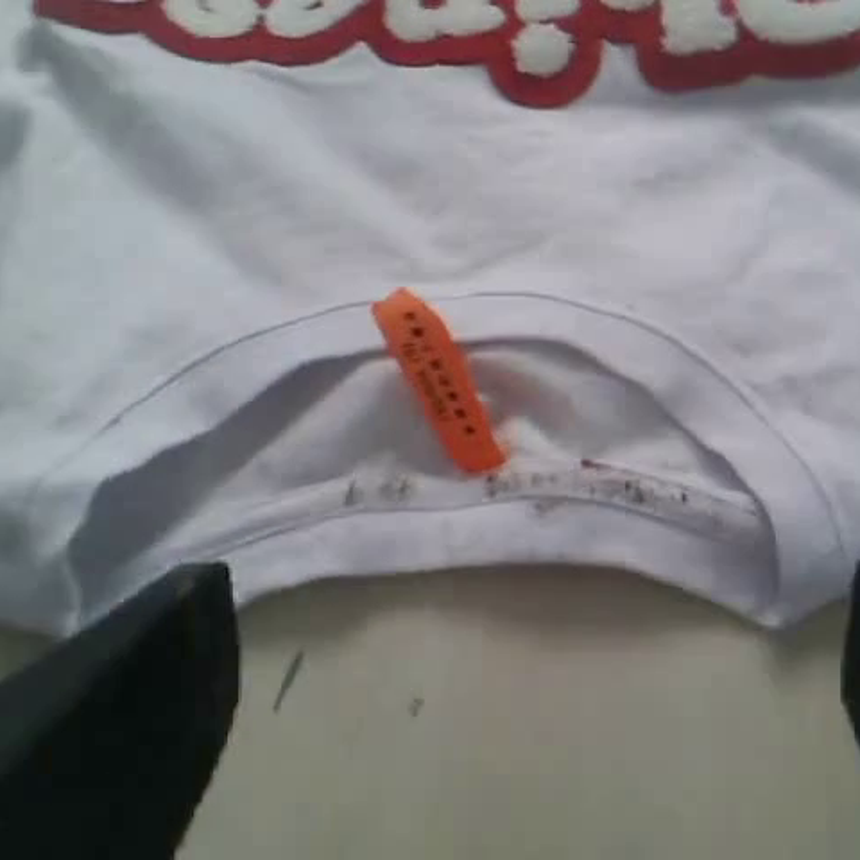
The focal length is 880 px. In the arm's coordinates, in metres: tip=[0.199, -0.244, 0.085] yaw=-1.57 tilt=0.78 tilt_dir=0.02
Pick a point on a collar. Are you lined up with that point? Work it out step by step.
Collar: at (504, 493)
Where the gripper would land if lowered vertically: (548, 695)
Error right in the picture ~ -0.012 m
Error up in the picture ~ 0.049 m
Picture right, in the arm's axes = (cos(yaw), sin(yaw)) = (cos(-1.57), sin(-1.57)) = (0.001, -1.000)
Picture up, in the arm's axes = (-sin(yaw), cos(yaw)) = (1.000, 0.001)
Move = error right * picture right + error up * picture up = -0.012 * (0.001, -1.000) + 0.049 * (1.000, 0.001) = (0.049, 0.012) m
Goal = tip + move = (0.199, -0.244) + (0.049, 0.012) = (0.248, -0.232) m
Length of the move = sqrt(0.049**2 + 0.012**2) = 0.050 m
Lined up (within 0.02 m)? 0.050 >= 0.02, so no
